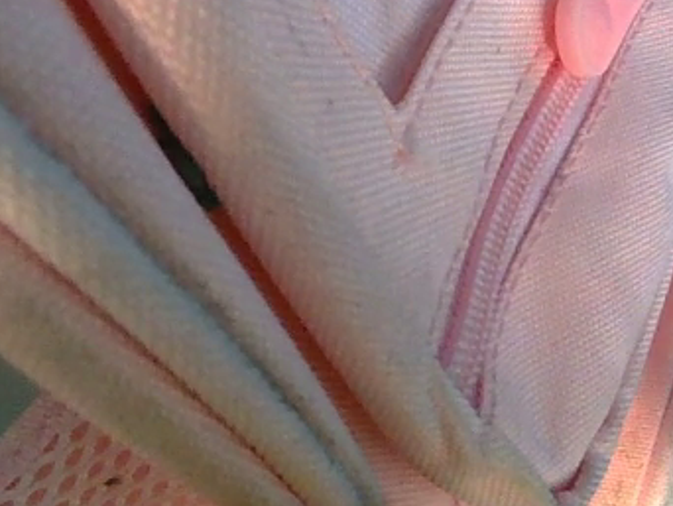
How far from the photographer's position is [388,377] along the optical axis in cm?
9.6

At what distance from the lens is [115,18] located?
6.8cm

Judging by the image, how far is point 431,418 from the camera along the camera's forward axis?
0.10m

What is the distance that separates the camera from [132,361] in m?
0.07

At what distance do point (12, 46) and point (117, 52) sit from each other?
0.040 feet

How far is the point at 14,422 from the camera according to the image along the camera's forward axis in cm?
7.7

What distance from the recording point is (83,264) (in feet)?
0.20

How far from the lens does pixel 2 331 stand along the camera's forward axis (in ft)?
0.20

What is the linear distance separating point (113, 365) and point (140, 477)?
24mm

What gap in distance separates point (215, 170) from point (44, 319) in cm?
2.4

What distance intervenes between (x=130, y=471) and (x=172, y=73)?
4.2 cm

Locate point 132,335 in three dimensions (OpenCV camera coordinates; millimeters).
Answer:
(-17, 7, 66)

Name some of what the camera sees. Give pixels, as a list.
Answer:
- backpack (311,126)

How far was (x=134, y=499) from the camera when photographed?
84 mm

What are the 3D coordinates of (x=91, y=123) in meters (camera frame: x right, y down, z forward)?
(-0.020, -0.011, 0.063)
